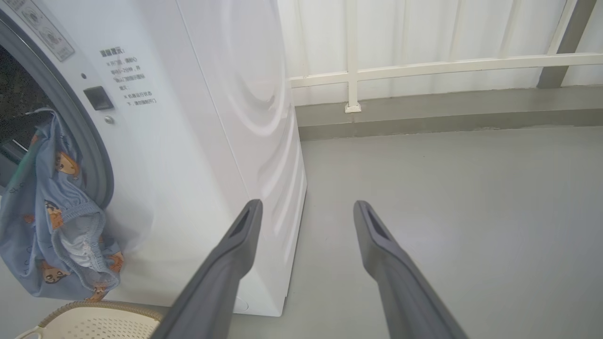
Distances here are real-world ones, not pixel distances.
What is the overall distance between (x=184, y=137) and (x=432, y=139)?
0.947m

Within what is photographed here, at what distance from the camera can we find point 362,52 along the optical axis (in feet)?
3.209

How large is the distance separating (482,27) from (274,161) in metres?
1.012

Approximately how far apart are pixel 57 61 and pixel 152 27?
0.124 metres

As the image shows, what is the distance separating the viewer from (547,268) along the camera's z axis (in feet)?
1.453

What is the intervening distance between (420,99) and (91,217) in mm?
1232

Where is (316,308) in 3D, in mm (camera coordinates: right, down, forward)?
(28, 247, 472)

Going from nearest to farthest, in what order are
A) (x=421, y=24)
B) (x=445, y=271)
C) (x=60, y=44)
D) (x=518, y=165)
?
(x=60, y=44), (x=445, y=271), (x=518, y=165), (x=421, y=24)

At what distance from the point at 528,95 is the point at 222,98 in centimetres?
127.8

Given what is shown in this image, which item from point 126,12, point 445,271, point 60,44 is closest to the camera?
point 126,12

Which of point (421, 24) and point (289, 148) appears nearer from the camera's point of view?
point (289, 148)

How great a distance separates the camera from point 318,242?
0.610m

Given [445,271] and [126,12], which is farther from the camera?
[445,271]

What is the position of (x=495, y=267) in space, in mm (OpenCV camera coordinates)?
(396, 164, 468)

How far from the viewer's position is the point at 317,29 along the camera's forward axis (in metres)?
0.942

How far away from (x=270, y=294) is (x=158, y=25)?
383 millimetres

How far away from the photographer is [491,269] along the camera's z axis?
467 millimetres

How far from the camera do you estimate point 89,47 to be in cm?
17.1

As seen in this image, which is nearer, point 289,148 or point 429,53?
point 289,148

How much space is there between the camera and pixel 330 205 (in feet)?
2.354

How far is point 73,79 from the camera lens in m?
0.211

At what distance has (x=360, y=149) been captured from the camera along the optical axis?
0.948 meters

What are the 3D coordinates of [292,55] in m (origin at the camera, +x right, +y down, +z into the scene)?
(-0.048, -0.579, 1.011)
